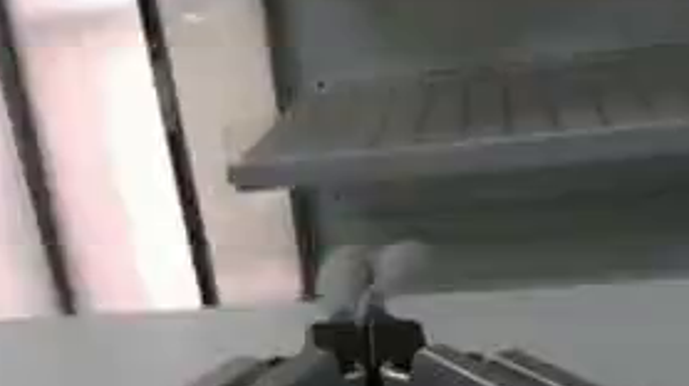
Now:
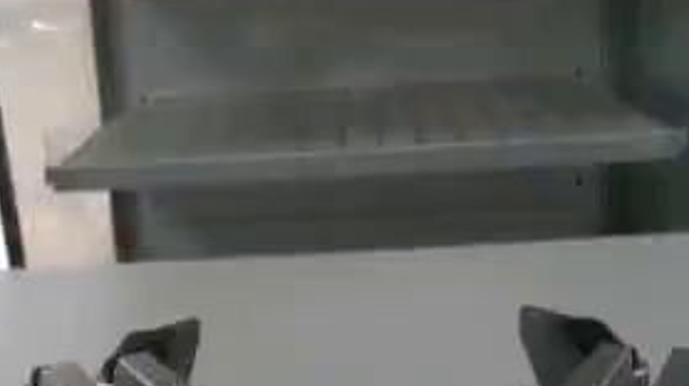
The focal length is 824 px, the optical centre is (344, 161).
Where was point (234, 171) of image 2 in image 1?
[438, 163]
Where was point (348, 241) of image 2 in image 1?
[555, 232]
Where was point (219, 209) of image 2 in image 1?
[408, 200]
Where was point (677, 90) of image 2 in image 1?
out of view
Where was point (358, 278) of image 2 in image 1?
out of view
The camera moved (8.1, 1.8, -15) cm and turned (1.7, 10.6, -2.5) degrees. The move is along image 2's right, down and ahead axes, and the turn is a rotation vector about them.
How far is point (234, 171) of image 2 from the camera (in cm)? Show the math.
In image 1: (438, 163)
Lens distortion: small
With the camera's turn undone = (438, 163) rotated by (-1.7, -10.6, 2.5) degrees = (284, 188)
Shift in x = 284 − 234 = 50 px
Pixels from centre = 284 − 344 = -60 px
Depth = (focal length × move right − pixels from centre × move ahead) ÷ shift = (824 × 8.1 − (-60) × (-15)) ÷ 50 = (6674.4 − 900) ÷ 50 = 5774.4 ÷ 50 = 115.5 cm
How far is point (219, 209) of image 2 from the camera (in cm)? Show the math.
In image 1: (408, 200)
Lens distortion: small
With the camera's turn undone = (408, 200) rotated by (-1.7, -10.6, 2.5) degrees = (253, 224)
Shift in x = 253 − 219 = 34 px
Pixels from centre = 253 − 344 = -91 px
Depth = (focal length × move right − pixels from centre × move ahead) ÷ shift = (824 × 8.1 − (-91) × (-15)) ÷ 34 = (6674.4 − 1365) ÷ 34 = 5309.4 ÷ 34 = 156.2 cm
